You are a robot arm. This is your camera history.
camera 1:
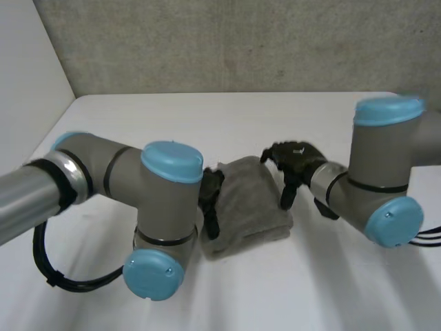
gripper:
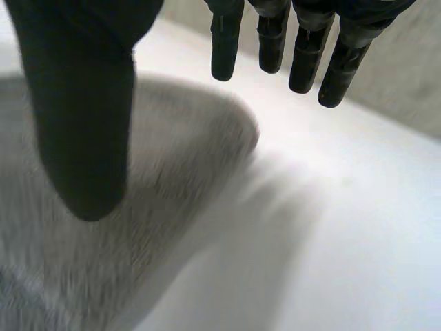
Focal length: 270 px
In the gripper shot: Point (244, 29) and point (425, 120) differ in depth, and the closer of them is point (425, 120).
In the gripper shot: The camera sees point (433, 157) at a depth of 458 mm.
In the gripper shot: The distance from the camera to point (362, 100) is 566 mm.
